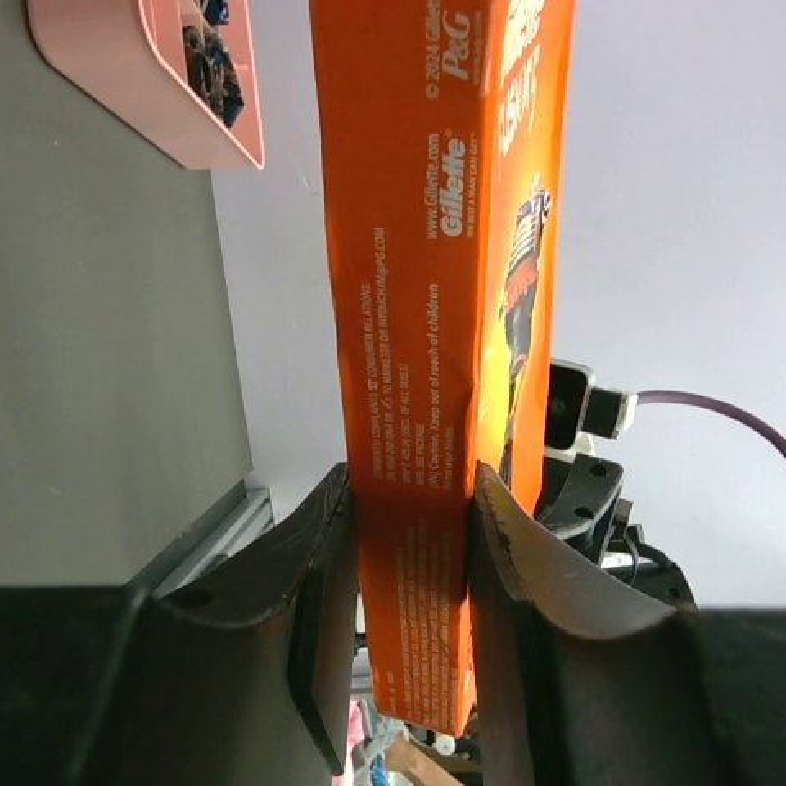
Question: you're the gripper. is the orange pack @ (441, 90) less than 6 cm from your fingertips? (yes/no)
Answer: no

